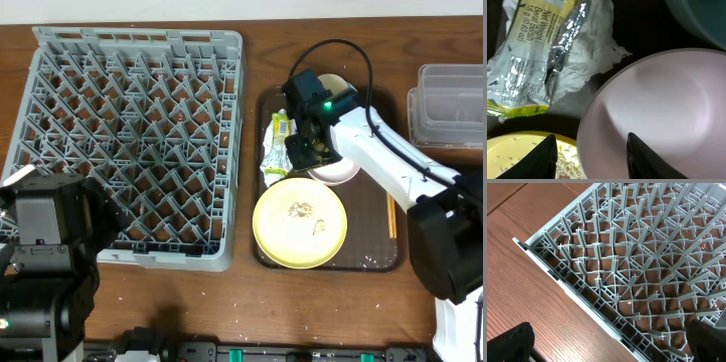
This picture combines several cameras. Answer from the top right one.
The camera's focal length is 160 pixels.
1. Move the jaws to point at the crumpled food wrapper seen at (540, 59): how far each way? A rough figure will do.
Left by 3 centimetres, up by 4 centimetres
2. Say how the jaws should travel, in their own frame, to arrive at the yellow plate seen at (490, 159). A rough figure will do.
Left by 10 centimetres, down by 6 centimetres, forward by 5 centimetres
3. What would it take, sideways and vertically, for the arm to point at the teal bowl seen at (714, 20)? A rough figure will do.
Right by 9 centimetres, up by 7 centimetres
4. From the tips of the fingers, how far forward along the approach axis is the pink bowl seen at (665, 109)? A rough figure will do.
Approx. 5 centimetres
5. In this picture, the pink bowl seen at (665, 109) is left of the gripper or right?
Right
